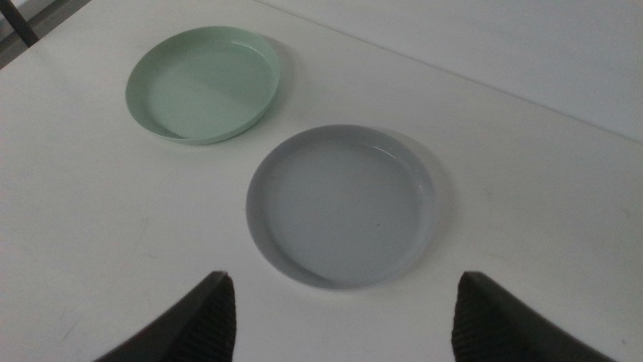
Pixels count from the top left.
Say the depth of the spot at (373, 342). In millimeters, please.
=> 379
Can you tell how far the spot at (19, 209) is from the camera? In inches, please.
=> 19.3
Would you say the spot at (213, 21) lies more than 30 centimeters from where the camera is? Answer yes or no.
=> Yes
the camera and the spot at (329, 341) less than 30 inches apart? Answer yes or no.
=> Yes
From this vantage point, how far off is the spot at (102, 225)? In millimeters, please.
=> 468
